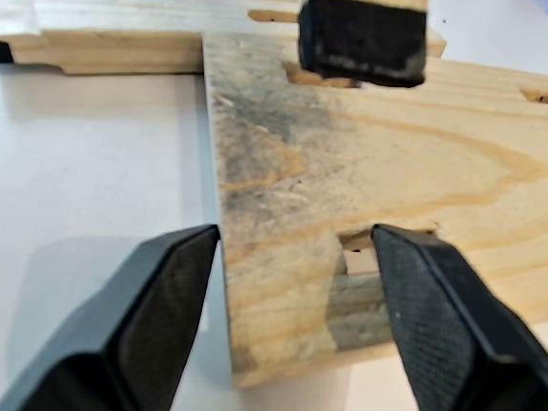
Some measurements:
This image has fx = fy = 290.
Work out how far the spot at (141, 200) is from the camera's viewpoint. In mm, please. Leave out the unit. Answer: 136
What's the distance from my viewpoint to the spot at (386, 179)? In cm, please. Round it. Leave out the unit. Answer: 12
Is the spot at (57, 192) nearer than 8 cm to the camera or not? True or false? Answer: false
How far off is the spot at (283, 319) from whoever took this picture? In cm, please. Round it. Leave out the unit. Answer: 8
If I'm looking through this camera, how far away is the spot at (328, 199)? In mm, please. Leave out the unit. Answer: 107
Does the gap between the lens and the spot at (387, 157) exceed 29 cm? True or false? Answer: false
